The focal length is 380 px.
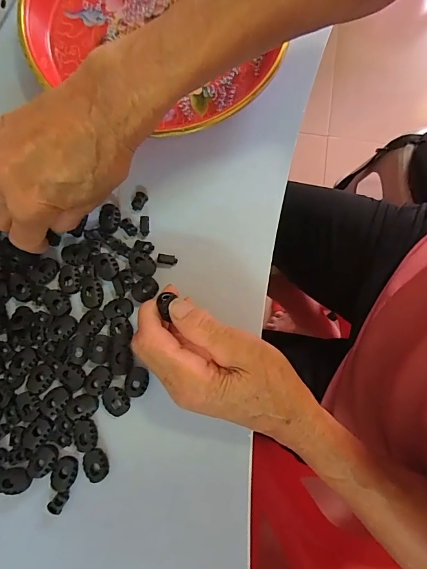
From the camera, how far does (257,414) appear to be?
22.9 cm

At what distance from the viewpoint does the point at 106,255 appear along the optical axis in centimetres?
29.4

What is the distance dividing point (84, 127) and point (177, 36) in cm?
7.2

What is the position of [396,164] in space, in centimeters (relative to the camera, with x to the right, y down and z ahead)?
(37.7, -24.8, 77.4)

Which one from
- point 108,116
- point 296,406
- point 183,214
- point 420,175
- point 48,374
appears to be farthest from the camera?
point 420,175

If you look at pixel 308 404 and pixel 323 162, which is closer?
pixel 308 404

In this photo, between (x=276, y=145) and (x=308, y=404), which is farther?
(x=276, y=145)

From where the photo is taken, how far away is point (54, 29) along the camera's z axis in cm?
33.0

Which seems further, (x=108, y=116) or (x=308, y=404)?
(x=308, y=404)

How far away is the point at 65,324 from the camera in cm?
28.4

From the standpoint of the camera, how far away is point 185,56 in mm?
208

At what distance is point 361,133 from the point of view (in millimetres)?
1096

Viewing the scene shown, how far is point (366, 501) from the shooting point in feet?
0.840

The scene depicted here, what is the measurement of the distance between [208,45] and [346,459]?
0.269 metres

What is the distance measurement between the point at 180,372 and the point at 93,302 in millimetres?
103

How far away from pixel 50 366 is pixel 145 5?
1.038 ft

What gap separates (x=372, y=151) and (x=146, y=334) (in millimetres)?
1127

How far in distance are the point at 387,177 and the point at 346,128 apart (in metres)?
0.386

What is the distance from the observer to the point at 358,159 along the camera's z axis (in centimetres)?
114.7

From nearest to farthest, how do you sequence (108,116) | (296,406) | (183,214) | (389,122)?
1. (108,116)
2. (296,406)
3. (183,214)
4. (389,122)

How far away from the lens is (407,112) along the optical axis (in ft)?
3.438

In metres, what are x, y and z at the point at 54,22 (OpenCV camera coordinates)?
(-0.139, -0.230, 0.329)

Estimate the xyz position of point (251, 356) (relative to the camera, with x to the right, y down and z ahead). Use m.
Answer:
(0.023, 0.044, 0.226)
